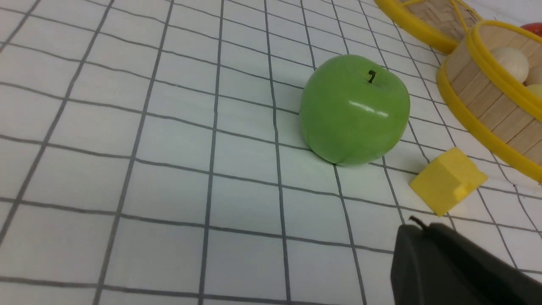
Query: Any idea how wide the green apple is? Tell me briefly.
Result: Looks like 72 mm.
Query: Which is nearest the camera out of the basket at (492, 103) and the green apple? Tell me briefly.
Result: It looks like the green apple is nearer.
